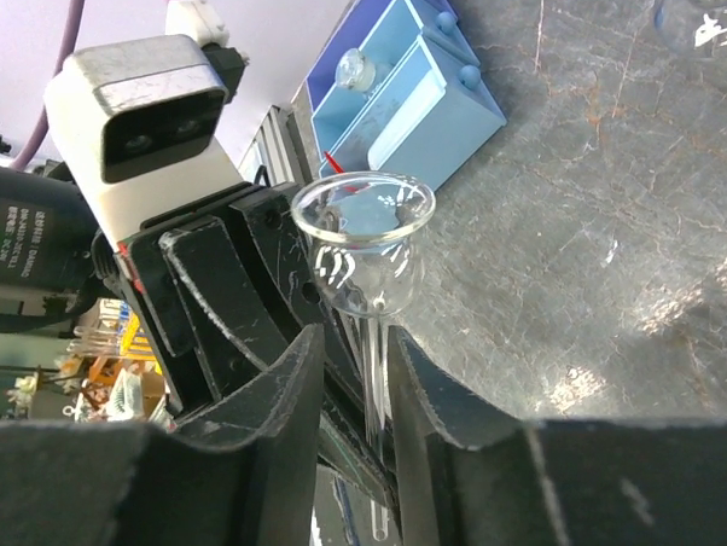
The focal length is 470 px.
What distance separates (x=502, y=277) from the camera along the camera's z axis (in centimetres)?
36.7

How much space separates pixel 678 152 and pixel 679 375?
5.18 inches

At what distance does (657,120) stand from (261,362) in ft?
0.937

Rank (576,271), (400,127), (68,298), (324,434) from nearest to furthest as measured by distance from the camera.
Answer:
(324,434) → (68,298) → (576,271) → (400,127)

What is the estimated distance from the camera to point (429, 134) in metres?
0.387

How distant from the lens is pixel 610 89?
325 millimetres

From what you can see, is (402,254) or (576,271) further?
(576,271)

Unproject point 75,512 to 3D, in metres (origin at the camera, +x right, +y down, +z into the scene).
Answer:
(-0.019, 0.016, 0.031)

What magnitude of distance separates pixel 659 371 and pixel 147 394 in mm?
2774

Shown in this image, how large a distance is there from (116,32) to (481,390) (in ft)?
2.346

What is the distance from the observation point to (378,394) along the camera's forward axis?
0.568 ft

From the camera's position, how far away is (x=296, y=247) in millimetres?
186

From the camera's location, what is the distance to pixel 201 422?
7.5cm

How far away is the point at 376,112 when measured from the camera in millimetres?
442

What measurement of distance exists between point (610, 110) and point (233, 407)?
1.100ft

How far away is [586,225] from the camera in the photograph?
0.320 m

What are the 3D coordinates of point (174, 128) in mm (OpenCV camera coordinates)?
(-64, -49, 160)

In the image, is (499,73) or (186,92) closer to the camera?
(186,92)

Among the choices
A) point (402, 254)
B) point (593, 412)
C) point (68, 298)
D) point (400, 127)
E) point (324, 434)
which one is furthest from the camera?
point (400, 127)

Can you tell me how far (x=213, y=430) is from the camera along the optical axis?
0.071m

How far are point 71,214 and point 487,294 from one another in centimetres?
28.7

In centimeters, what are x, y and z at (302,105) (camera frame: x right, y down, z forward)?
(-9.6, -26.3, 74.0)

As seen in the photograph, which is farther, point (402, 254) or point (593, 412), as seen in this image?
point (593, 412)
